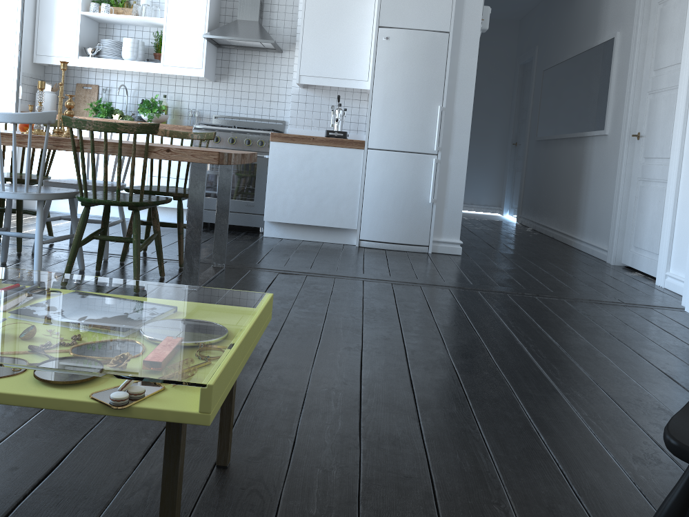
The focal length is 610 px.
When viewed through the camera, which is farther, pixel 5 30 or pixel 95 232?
pixel 5 30

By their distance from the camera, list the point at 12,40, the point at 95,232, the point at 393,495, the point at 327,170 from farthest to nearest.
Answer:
the point at 12,40 > the point at 327,170 > the point at 95,232 > the point at 393,495

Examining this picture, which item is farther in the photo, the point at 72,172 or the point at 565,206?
the point at 565,206

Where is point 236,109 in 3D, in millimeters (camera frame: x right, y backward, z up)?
(-1038, -5725, 1430)

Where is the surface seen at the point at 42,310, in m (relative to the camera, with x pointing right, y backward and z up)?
(-3.36, -6.86, -0.57)

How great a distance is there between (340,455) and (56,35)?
5157mm

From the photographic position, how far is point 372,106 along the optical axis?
486 centimetres

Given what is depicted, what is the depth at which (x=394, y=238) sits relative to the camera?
501cm

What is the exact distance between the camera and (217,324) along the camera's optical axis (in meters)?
7.54

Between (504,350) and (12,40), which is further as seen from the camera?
(12,40)

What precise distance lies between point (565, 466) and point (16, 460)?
134cm

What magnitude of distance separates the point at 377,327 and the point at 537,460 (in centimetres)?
117

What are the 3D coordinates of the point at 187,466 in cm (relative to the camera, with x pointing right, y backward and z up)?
(-37, -149, -48)

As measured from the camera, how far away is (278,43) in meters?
5.61

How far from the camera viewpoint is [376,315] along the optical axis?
2.99 metres

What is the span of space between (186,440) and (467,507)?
706 mm

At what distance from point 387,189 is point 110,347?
485cm

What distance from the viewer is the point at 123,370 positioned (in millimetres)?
8505

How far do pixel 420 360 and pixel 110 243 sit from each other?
2688 mm

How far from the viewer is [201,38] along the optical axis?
5.26 meters

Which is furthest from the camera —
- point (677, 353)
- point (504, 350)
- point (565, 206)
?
point (565, 206)

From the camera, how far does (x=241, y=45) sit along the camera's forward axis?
5.53 meters

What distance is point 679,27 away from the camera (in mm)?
4457
